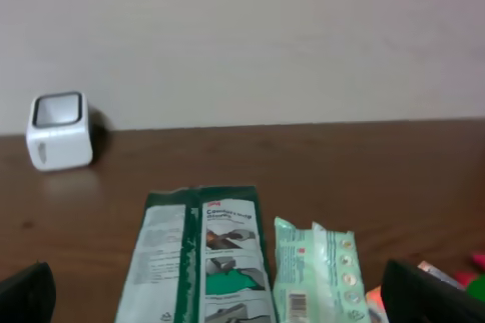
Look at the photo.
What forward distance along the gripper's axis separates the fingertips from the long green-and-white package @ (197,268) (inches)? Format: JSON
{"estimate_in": 6.3}
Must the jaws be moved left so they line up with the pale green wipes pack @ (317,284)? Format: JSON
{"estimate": false}
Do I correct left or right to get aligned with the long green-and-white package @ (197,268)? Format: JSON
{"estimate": "left"}
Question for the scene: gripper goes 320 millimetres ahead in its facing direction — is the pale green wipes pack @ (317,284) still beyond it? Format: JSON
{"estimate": false}
